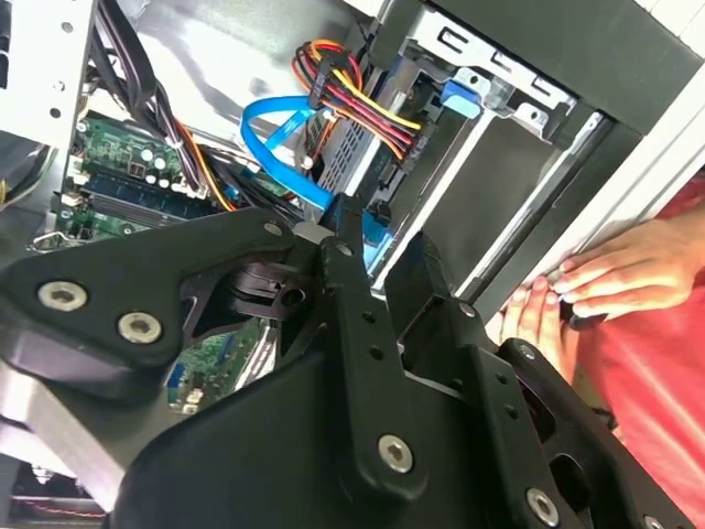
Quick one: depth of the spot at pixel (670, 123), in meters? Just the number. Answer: 0.41
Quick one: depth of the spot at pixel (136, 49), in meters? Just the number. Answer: 0.18
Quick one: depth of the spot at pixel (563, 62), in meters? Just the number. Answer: 0.17
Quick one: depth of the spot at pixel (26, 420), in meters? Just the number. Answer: 0.07
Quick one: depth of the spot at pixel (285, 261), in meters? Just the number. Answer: 0.11
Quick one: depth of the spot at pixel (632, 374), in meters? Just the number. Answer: 0.60
